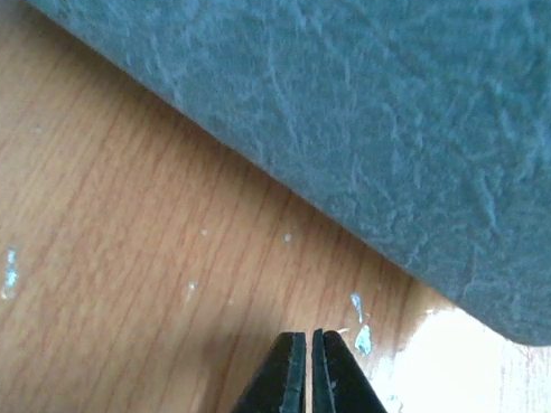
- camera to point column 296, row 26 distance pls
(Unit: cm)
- Around 6.2 centimetres.
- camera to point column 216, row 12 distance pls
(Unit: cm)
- Around 6.7 centimetres.
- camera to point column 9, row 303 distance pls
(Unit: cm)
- Around 8.9 centimetres.
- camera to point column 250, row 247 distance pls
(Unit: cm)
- Around 10.8 centimetres.
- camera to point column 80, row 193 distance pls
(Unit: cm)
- Around 10.0 centimetres.
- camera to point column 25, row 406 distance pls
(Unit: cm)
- Around 8.5 centimetres.
